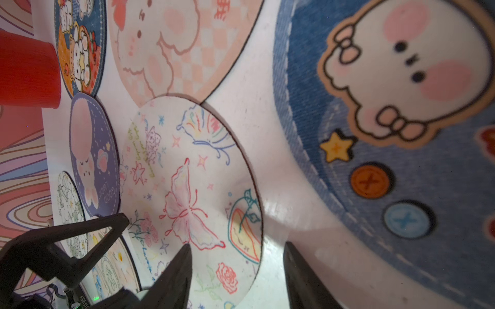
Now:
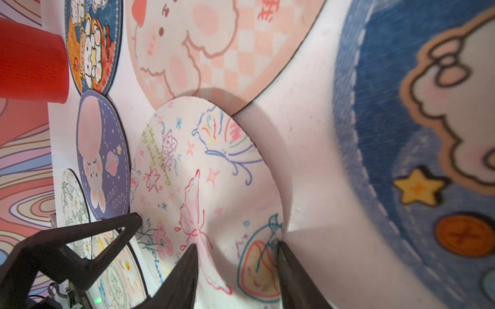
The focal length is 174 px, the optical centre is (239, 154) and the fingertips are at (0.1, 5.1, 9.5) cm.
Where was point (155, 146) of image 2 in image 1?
[139, 142]
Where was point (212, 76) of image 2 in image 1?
[182, 71]
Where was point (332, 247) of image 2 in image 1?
[283, 208]
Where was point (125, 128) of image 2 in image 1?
[113, 125]
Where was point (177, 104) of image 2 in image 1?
[158, 103]
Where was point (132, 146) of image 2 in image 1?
[119, 142]
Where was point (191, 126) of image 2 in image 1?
[175, 122]
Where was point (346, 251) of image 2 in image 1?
[292, 209]
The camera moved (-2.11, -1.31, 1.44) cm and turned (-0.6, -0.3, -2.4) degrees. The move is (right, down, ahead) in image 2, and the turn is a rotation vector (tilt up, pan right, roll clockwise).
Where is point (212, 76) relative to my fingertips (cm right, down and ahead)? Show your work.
Match in image 1: (182, 71)
Lens distortion: small
Corrected for the turn = (182, 71) rotated by (0.6, 0.3, 2.4) degrees = (186, 67)
Parallax in x = 186 - 212 = -26 px
Pixels from centre = 186 - 239 = -53 px
Depth = (focal length × move right - pixels from centre × move ahead) / parallax = (174 × (-2.11) - (-53) × 1.44) / (-26) = (-367.14 - (-76.32)) / (-26) = -290.82 / (-26) = 11.2 cm
Right of the camera ≈ -1.8 cm
Down from the camera ≈ -4.6 cm
Offset = (right, down, depth) - fingertips = (-1.8, -4.6, 11.2) - (0.1, 5.1, 9.5) = (-1.9, -9.7, 1.7) cm
Between the fingers? no
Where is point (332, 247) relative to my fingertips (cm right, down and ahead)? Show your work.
Match in image 1: (283, 208)
Lens distortion: small
Corrected for the turn = (283, 208) rotated by (0.6, 0.3, 2.4) degrees = (282, 208)
Parallax in x = 282 - 332 = -50 px
Pixels from centre = 282 - 239 = 43 px
Depth = (focal length × move right - pixels from centre × move ahead) / parallax = (174 × (-2.11) - 43 × 1.44) / (-50) = (-367.14 - 61.92) / (-50) = -429.06 / (-50) = 8.6 cm
Right of the camera ≈ 4.6 cm
Down from the camera ≈ 4.3 cm
Offset = (right, down, depth) - fingertips = (4.6, 4.3, 8.6) - (0.1, 5.1, 9.5) = (4.5, -0.8, -0.9) cm
Between the fingers? maybe
